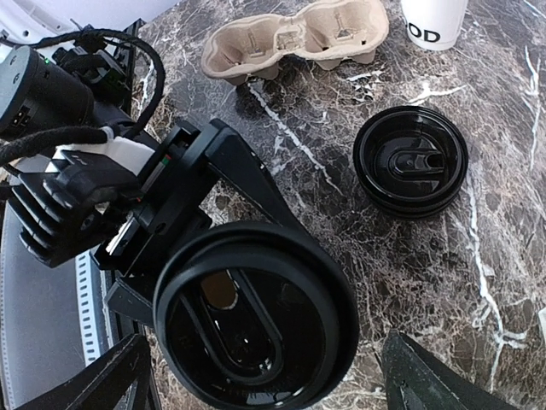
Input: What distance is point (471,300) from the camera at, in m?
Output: 0.183 metres
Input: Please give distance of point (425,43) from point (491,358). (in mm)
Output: 311 millimetres
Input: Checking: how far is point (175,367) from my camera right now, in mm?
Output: 107 millimetres
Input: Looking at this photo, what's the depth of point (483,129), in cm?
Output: 21.5 centimetres
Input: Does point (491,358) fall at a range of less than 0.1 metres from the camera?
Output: No
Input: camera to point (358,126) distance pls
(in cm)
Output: 26.5 centimetres
